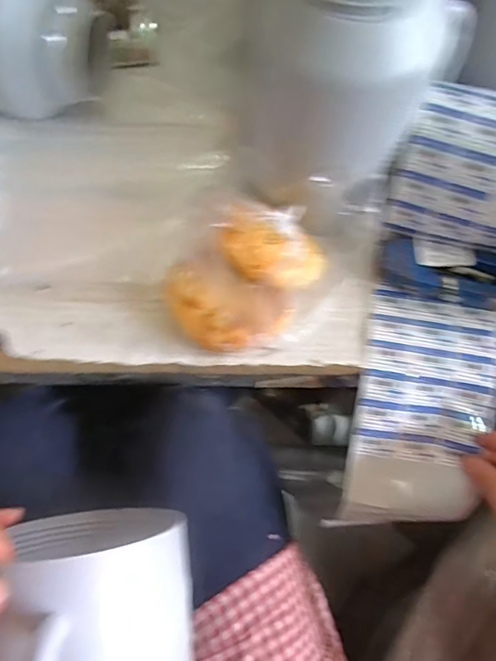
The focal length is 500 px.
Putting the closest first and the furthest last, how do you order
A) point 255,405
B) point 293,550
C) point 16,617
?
point 16,617, point 293,550, point 255,405

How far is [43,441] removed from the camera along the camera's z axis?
39.8cm

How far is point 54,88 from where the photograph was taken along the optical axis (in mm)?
445

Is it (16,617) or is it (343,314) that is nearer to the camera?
(16,617)

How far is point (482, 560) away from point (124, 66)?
1.958 feet

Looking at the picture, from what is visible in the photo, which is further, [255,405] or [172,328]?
[255,405]

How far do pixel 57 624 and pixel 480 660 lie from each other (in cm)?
39.2

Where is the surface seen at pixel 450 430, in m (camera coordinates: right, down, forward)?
(0.163, 0.081, 0.401)

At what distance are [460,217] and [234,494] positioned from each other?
0.276 meters

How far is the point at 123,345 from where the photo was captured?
1.358 feet

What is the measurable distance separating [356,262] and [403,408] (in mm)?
129

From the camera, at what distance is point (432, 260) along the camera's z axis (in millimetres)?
417

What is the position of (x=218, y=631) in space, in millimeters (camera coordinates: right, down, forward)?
(-20, 203, 331)

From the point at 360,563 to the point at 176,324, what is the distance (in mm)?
687

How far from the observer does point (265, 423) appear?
101.1 cm

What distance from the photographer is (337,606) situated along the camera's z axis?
86.8cm

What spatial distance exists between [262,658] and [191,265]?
286 millimetres

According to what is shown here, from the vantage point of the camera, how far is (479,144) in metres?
0.365

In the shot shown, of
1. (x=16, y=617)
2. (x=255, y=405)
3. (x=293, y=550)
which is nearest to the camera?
(x=16, y=617)

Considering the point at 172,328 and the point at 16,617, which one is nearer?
the point at 16,617

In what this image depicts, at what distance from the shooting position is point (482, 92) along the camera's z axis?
0.375 m

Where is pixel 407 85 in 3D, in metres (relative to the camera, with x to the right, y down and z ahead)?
(0.110, -0.169, 0.349)

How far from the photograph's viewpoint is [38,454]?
391mm
